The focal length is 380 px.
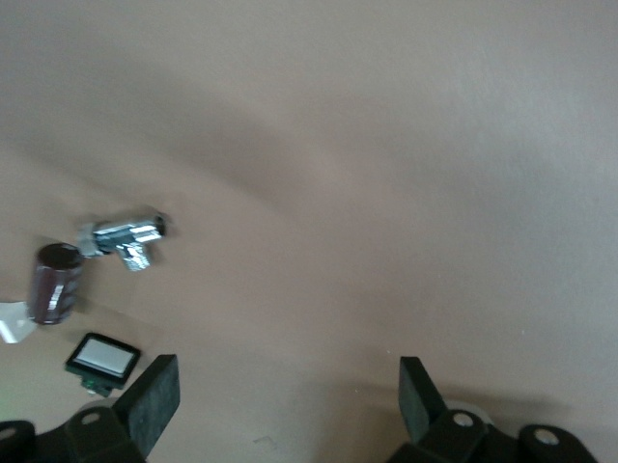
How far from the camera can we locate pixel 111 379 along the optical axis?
310 millimetres

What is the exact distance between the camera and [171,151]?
248 mm

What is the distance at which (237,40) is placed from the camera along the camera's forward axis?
0.706 feet

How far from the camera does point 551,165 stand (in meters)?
0.24

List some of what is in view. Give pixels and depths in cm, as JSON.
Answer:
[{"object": "brown cylinder", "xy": [53, 282], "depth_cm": 26.9}, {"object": "white cap", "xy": [14, 322], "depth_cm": 30.3}]

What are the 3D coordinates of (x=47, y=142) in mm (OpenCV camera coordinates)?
(-176, -62, 247)

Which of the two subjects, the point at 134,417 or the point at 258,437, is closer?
the point at 134,417

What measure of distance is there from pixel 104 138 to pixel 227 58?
3.89 inches

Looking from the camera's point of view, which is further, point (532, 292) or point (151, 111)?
point (532, 292)

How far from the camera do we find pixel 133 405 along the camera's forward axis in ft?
0.38

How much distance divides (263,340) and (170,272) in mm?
98

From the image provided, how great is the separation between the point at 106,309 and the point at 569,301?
38.0cm

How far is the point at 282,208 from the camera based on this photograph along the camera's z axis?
0.27 meters

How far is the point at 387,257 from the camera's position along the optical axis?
28.2 centimetres

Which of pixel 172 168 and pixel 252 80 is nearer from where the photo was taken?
pixel 252 80

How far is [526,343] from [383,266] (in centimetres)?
15.1

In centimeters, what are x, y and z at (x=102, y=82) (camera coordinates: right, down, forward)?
(-12.9, -9.4, 22.8)

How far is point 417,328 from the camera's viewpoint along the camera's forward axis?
12.35 inches
